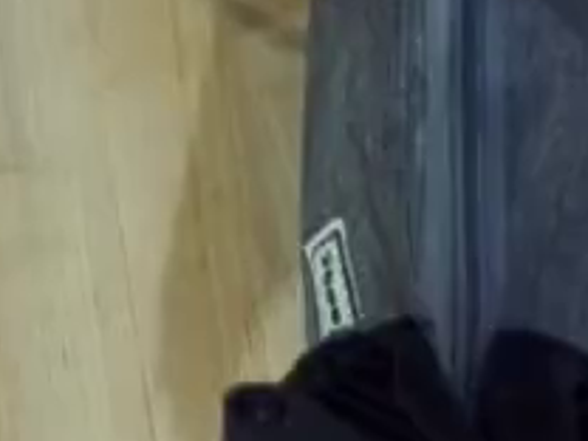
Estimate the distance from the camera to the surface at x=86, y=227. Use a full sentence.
The camera is separated from the surface at x=86, y=227 by 0.304 m.
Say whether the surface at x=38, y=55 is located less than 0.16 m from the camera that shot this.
Nope
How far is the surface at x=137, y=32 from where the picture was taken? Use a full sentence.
The image puts the surface at x=137, y=32 at a depth of 0.325 m.
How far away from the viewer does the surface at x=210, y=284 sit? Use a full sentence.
The range from the camera to the surface at x=210, y=284 is 0.293 m.
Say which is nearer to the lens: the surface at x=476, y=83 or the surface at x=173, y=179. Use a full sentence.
When the surface at x=476, y=83 and the surface at x=173, y=179 are compared by distance to the camera, the closer is the surface at x=476, y=83.
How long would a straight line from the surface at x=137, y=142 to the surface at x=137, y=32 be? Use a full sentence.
The surface at x=137, y=142 and the surface at x=137, y=32 are 0.038 m apart.
